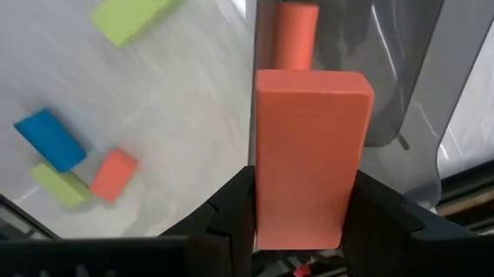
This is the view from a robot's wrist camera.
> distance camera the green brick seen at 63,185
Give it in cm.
32 centimeters
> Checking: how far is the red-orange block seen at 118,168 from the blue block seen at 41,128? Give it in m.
0.08 meters
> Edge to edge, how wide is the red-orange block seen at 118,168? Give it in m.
0.03 meters
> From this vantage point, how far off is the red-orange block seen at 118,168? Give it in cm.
30 centimeters
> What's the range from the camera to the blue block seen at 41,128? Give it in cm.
27 centimeters
